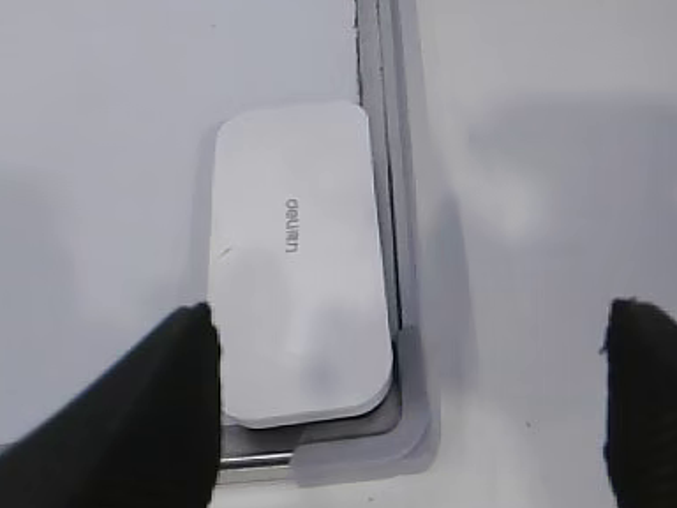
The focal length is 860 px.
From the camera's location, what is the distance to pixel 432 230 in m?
0.339

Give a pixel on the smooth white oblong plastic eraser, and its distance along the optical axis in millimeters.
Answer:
(298, 263), 308 millimeters

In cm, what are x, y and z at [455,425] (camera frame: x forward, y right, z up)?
(30.2, 4.1, -5.9)

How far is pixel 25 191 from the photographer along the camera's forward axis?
1.212ft

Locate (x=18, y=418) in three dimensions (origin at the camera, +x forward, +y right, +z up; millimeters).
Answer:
(319, -110, -56)

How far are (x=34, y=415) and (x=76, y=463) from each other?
250 millimetres

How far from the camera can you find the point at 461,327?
319 mm

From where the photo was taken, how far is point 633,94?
0.366 meters

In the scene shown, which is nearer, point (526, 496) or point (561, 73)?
point (526, 496)

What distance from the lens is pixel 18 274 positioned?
1.145ft

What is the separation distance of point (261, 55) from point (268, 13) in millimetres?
27

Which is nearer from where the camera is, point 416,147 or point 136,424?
point 136,424

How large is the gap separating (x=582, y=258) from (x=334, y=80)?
0.440 feet

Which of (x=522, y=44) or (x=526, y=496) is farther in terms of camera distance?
(x=522, y=44)

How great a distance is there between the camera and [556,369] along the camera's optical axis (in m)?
0.308

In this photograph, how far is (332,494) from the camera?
11.67 inches

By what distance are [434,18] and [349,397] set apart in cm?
20.1

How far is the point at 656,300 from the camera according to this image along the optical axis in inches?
12.45
